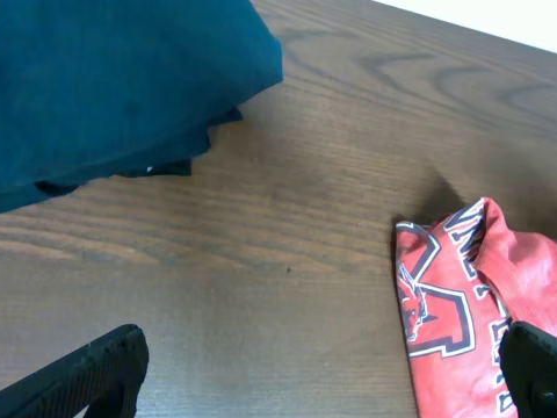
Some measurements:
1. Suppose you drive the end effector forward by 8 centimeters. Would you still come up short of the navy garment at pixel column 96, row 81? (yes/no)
yes
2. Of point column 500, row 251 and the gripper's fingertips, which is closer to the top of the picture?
point column 500, row 251
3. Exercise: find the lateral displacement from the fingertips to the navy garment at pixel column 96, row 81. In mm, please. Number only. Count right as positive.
-146
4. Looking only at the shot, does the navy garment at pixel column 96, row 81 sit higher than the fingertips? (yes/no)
yes
